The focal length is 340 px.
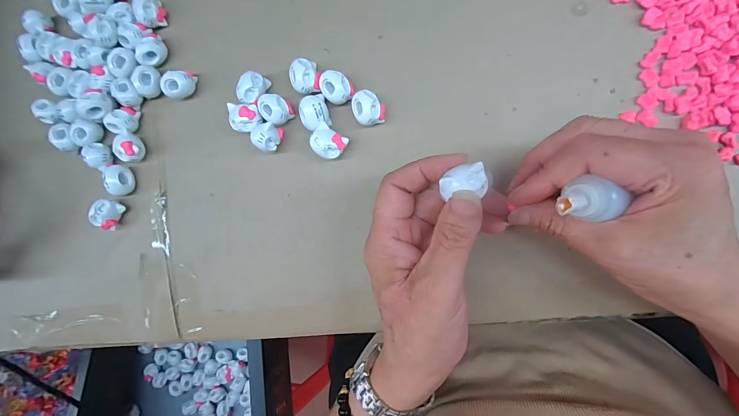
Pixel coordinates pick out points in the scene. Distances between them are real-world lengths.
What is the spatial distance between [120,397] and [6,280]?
1.031ft

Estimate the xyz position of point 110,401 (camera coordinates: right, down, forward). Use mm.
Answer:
(-387, 289, 510)

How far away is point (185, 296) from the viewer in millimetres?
291

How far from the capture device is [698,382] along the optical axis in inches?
10.30

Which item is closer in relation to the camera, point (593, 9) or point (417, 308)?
point (417, 308)

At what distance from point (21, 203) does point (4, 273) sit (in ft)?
0.232

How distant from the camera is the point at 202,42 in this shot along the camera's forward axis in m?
0.299

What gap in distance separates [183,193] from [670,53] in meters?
0.377

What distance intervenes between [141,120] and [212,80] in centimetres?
7.5

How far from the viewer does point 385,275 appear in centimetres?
19.0

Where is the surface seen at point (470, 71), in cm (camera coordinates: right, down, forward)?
(7.6, -10.3, 25.7)

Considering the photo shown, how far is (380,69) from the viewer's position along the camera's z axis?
26.7 cm

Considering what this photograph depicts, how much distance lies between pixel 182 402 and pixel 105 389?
11.2 cm

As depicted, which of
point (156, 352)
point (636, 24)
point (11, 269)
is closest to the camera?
point (636, 24)

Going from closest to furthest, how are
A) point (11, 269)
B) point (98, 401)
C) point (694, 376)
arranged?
point (694, 376)
point (11, 269)
point (98, 401)

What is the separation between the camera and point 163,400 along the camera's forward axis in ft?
1.847

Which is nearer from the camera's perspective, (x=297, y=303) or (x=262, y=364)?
(x=297, y=303)

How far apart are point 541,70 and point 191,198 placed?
0.967 feet

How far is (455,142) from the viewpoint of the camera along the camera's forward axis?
0.256m

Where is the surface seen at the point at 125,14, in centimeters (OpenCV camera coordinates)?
(-20.9, -16.6, 29.2)

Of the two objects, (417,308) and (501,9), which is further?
(501,9)

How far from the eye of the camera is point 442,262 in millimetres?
177

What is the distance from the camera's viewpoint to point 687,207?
5.92 inches
